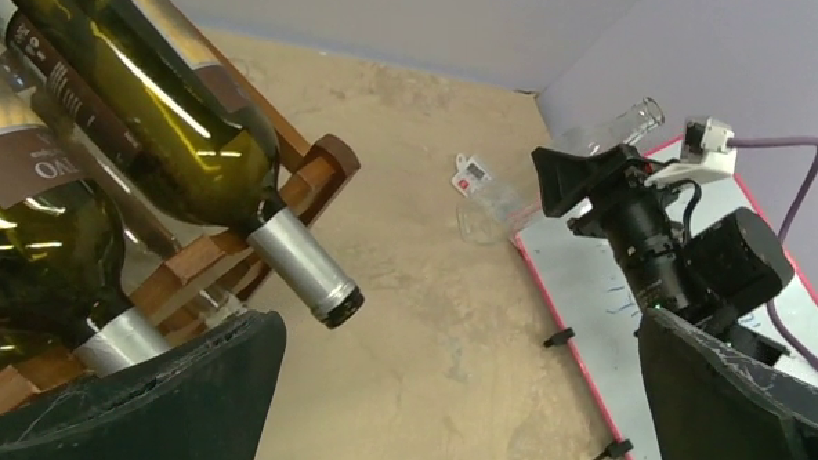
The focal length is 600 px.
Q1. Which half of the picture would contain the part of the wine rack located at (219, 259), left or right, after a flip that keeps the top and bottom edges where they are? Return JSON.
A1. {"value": "right"}

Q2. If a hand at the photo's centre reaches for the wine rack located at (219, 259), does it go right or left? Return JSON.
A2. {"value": "left"}

